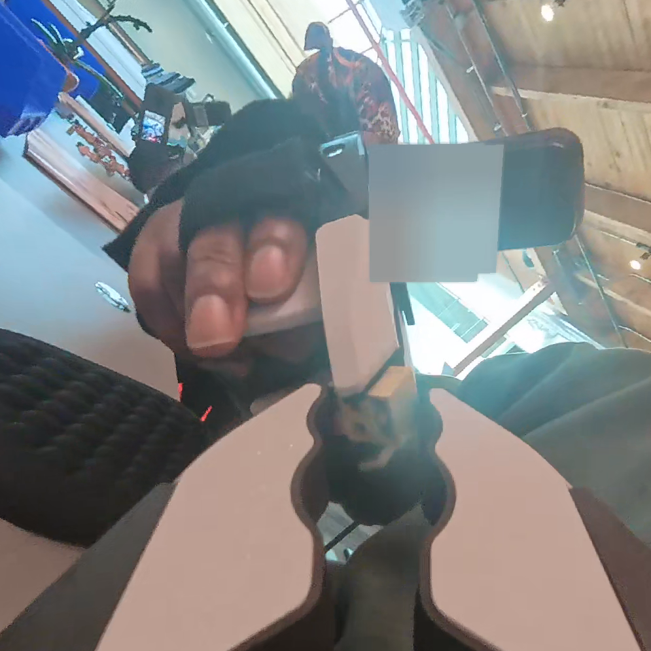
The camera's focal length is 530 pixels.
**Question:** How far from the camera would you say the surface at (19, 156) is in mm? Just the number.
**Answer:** 683

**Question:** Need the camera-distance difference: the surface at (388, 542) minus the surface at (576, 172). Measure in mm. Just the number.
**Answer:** 69

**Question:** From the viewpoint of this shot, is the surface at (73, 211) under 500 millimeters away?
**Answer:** nope

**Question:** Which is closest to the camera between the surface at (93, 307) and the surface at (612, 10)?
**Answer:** surface at (93, 307)

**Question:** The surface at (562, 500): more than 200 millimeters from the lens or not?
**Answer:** nope

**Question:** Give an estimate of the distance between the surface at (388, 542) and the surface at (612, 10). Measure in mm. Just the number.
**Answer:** 4516

